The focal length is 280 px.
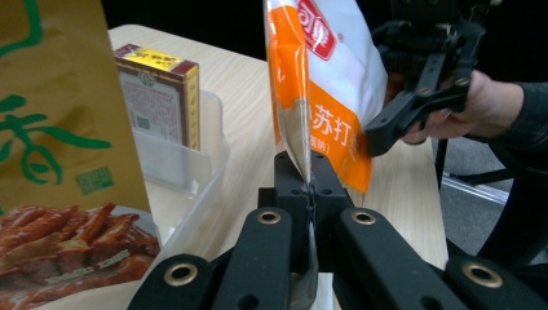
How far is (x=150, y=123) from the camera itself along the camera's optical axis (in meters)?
0.232

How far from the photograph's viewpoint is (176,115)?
0.218 metres

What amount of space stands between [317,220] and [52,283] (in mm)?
185

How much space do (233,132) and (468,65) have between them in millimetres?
248

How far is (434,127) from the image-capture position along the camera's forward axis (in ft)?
0.859

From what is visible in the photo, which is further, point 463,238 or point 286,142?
point 463,238

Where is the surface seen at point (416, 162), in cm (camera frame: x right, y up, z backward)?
(18.5, -0.9, -36.2)

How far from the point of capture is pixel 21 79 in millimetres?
106

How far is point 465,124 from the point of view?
0.262m

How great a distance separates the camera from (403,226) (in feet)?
0.927

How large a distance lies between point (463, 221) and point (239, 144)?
100.6cm

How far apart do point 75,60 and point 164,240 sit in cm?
16.4

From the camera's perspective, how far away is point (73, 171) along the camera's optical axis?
0.456 feet

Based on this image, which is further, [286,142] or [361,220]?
[286,142]

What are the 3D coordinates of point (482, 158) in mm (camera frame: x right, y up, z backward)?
(966, -14, -1289)

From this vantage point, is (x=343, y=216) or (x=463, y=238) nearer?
(x=343, y=216)

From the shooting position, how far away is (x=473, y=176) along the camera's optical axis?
1.125m

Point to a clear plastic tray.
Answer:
(194, 168)
